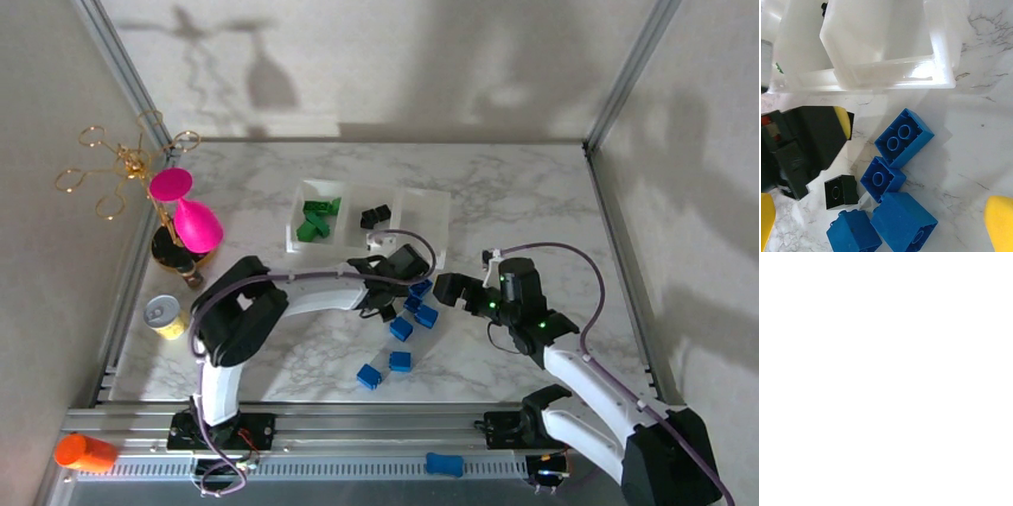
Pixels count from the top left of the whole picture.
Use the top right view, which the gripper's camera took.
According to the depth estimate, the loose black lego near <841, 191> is 228 mm from the camera.
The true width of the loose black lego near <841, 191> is 36 mm.
